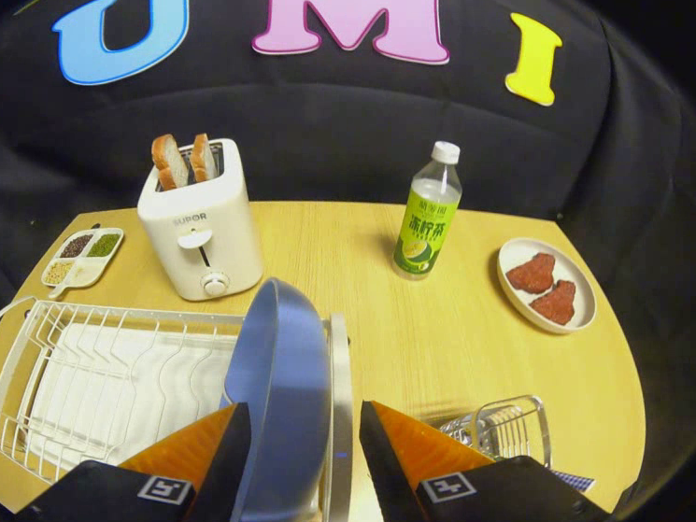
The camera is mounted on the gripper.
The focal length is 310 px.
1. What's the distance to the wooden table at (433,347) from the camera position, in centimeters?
34.0 cm.
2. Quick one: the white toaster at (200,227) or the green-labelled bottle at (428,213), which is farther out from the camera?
The green-labelled bottle.
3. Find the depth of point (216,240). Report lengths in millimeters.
297 mm.
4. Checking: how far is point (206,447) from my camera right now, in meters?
0.085 m.
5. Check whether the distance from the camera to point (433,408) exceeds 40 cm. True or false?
False.
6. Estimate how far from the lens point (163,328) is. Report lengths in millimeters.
315 mm.
